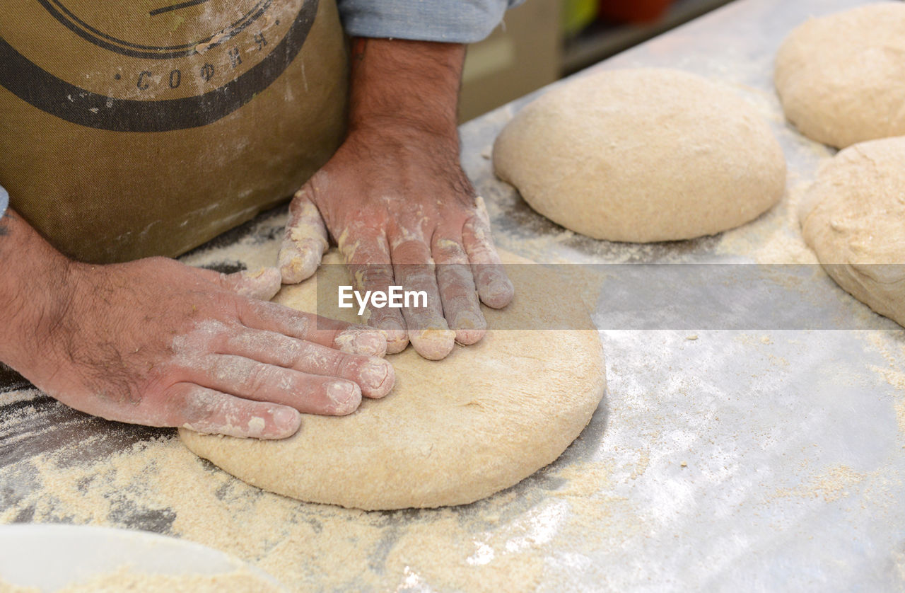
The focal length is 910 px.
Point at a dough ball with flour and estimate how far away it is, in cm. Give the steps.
Pixel: (436, 411)
Opposite edges: (237, 476), (599, 357)
Size in the image = sqrt((599 - 237)^2 + (476 - 357)^2) = 381 px
Real size ≈ 25.0 cm
Distance = focal length * real size / size in the image = 910 * 25.0 / 381 = 59.7 cm
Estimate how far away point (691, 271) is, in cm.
76.2
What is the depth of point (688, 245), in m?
0.788
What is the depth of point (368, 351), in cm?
63.2
